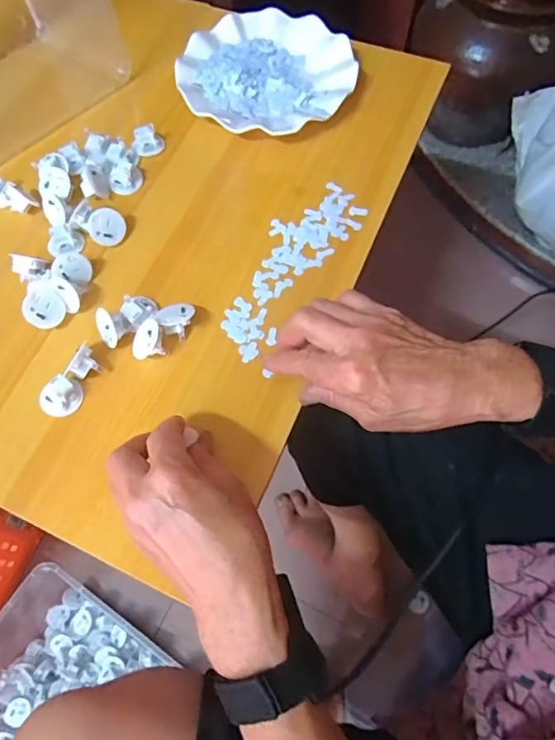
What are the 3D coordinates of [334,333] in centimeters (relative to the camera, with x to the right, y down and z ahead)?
(3.5, -2.4, 34.7)

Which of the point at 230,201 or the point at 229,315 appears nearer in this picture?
the point at 229,315

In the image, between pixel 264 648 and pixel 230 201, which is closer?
pixel 264 648

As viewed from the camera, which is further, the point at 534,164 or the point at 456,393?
the point at 534,164

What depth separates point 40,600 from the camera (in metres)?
0.74

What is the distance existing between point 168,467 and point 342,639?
0.63 meters

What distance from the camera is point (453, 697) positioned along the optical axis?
1.413ft

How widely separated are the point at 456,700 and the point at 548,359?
11.58 inches

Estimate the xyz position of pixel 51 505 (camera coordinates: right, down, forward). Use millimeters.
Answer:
(-168, 100, 359)

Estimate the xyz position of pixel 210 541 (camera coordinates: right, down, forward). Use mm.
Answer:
(-40, 96, 277)

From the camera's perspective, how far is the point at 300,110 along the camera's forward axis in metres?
0.53

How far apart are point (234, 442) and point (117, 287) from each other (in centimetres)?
18.4

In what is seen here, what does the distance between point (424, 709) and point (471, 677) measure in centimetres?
5.5

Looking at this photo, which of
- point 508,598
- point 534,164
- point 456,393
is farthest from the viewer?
point 534,164

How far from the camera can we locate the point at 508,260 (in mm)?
1101

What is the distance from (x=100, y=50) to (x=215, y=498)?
51.6 cm

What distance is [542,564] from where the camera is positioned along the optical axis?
1.309ft

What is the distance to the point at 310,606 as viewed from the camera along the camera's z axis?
805mm

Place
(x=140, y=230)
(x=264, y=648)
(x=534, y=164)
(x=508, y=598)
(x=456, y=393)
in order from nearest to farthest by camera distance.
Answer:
(x=264, y=648), (x=456, y=393), (x=508, y=598), (x=140, y=230), (x=534, y=164)

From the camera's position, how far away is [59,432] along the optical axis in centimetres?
38.4

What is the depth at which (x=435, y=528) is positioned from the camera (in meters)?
0.45

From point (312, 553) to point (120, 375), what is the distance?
0.51 metres

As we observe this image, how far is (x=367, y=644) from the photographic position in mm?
783
